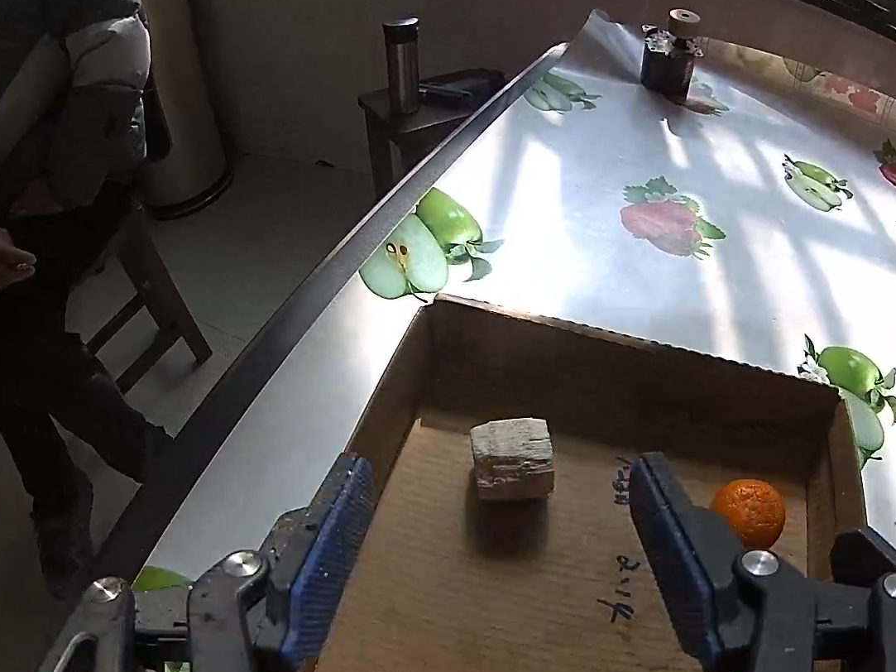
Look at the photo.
the shallow cardboard box at pixel <629, 350> distance from lens: 21.4 cm
farther one between the dark jar at pixel <670, 60> and the orange mandarin at pixel <750, 511>: The dark jar
depth to the pale beige block at pixel <510, 462>: 18.1 cm
the shallow cardboard box at pixel <629, 350> ↔ the pale beige block at pixel <510, 462> distance: 7.2 cm
the pale beige block at pixel <510, 462> span across: 3.0 cm
